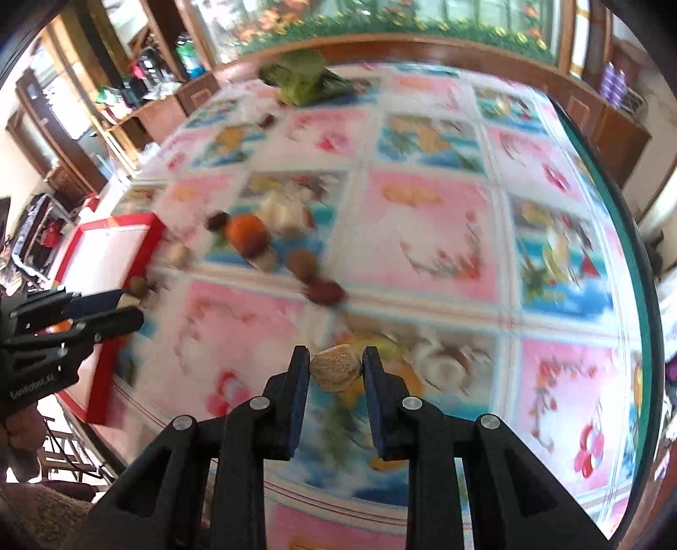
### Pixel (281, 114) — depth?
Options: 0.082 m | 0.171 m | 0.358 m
0.358 m

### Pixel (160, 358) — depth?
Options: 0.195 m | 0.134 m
0.195 m

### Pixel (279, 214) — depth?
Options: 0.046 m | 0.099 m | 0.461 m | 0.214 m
0.214 m

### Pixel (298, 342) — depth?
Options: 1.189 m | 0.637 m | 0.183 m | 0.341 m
0.183 m

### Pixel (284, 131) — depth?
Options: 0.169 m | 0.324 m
0.324 m

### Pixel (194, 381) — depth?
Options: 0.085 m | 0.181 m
0.181 m

